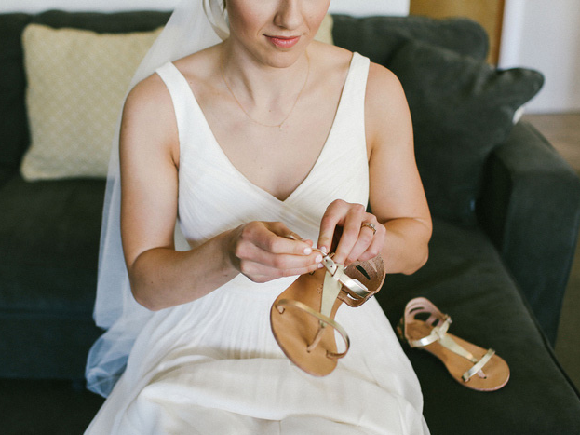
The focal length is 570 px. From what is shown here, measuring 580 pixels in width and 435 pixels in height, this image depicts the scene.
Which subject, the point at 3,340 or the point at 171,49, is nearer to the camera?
the point at 171,49

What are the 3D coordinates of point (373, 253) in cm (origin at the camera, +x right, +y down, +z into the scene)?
(13, 6, 88)

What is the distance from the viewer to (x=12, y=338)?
172 cm

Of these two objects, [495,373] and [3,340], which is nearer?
[495,373]

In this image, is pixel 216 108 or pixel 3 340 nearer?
pixel 216 108

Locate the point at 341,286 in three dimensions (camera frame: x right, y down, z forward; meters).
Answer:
(0.08, 0.11, 0.90)

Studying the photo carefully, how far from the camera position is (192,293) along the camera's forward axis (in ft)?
3.33

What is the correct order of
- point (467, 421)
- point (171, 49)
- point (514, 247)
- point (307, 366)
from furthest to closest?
point (514, 247), point (171, 49), point (467, 421), point (307, 366)

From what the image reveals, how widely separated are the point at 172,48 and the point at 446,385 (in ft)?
3.16

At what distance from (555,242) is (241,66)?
1070 millimetres

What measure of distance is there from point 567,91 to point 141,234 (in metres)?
4.16

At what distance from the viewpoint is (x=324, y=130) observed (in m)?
1.19

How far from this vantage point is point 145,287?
106 cm

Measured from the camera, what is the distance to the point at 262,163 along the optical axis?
117 centimetres

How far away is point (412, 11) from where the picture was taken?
3.97 m

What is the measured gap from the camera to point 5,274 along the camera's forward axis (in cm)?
163

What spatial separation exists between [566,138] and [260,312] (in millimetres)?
3407

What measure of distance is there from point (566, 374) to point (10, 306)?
1.49 m

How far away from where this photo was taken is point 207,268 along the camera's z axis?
95cm

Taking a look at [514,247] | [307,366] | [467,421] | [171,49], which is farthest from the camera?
[514,247]

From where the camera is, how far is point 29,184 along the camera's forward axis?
2011 mm

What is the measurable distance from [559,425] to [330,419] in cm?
49

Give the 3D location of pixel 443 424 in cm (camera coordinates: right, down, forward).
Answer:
(30, 40, 112)
